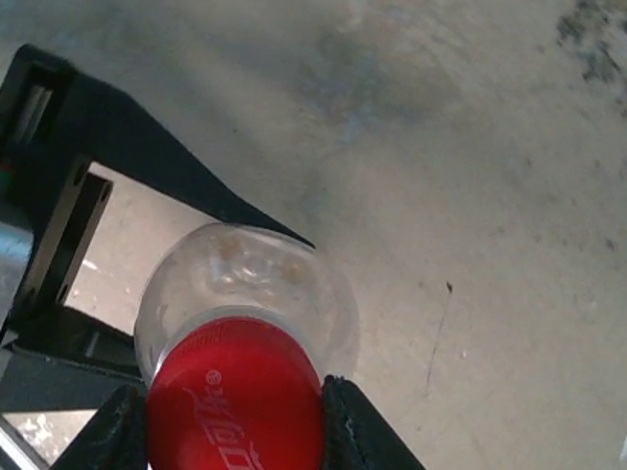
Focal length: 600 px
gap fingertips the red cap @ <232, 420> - 1.2 centimetres
